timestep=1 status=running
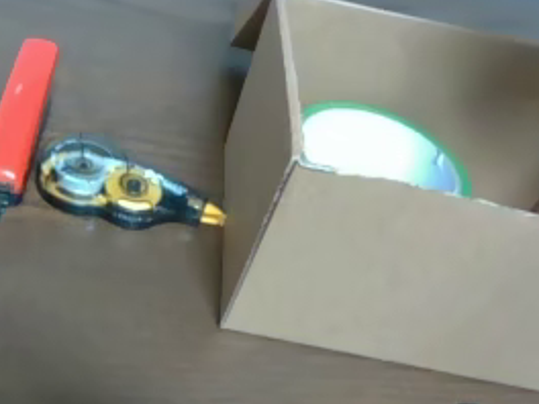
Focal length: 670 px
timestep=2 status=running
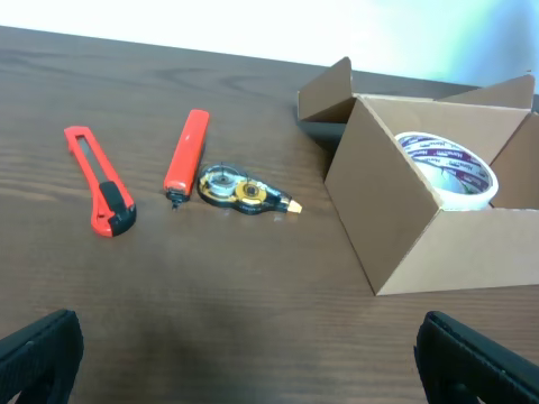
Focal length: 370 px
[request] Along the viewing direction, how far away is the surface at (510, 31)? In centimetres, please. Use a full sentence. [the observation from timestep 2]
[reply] The camera sees the surface at (510, 31) at a depth of 62.3 centimeters.
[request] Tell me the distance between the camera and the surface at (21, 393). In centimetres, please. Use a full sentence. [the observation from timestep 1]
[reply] The depth of the surface at (21, 393) is 23.8 centimeters.
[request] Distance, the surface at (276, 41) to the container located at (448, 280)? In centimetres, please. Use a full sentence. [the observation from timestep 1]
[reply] Between the surface at (276, 41) and the container located at (448, 280), the distance is 12.8 centimeters.
